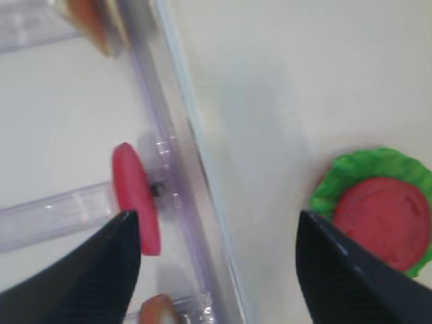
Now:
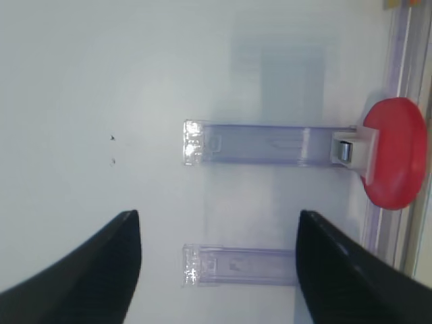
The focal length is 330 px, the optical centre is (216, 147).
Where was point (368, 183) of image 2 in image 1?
hidden
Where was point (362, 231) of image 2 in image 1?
[187, 271]
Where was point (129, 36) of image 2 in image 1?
out of view
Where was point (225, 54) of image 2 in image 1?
out of view
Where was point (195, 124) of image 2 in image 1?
out of view
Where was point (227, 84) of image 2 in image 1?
out of view
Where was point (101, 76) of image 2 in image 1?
out of view
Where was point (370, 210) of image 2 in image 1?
[186, 246]
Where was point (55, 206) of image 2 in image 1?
out of view
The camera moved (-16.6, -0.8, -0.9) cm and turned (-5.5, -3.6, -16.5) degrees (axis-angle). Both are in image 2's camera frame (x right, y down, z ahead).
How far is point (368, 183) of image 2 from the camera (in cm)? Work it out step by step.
In image 1: hidden, so can't triangulate
Depth ≈ 25.2 cm
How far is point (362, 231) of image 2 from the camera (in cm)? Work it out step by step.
In image 1: (187, 271)
Lens distortion: small
With the camera's turn undone = (187, 271) rotated by (5.5, 3.6, 16.5) degrees = (180, 226)
Disparity in x = 180 − 362 = -182 px
Pixels from centre = 180 − 216 = -36 px
Depth = (focal length × move right − pixels from centre × move ahead) ÷ disparity = (330 × (-16.6) − (-36) × (-0.9)) ÷ (-182) = (-5478 − 32.4) ÷ (-182) = -5510.4 ÷ (-182) = 30.3 cm
